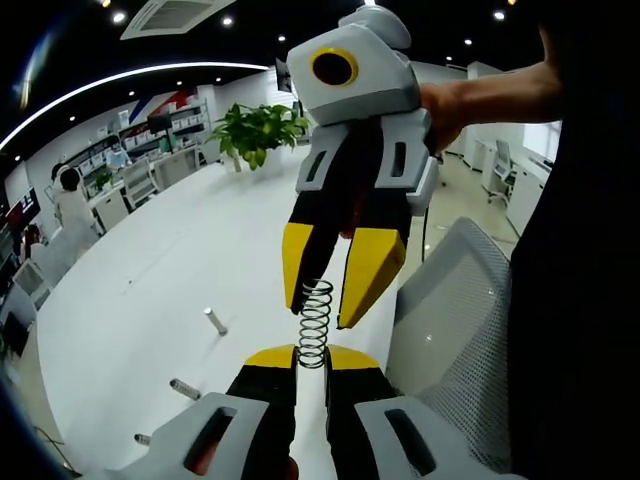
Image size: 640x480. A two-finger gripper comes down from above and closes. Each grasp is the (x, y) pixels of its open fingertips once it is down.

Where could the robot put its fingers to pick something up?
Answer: [[171, 390], [202, 390]]

